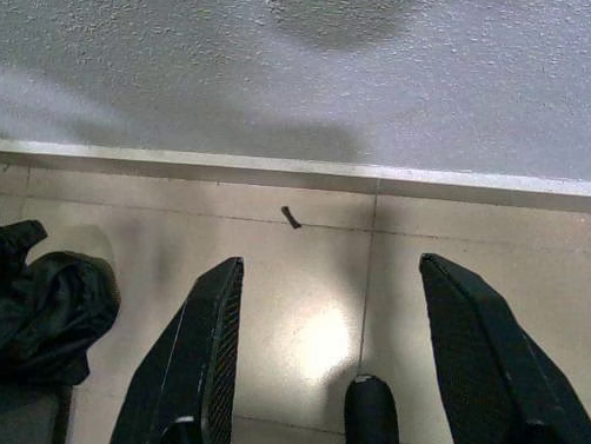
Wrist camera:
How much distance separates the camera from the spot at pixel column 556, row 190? Around 599 millimeters.
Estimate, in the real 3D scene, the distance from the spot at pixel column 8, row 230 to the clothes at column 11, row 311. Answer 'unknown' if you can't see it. Around 138 millimeters.
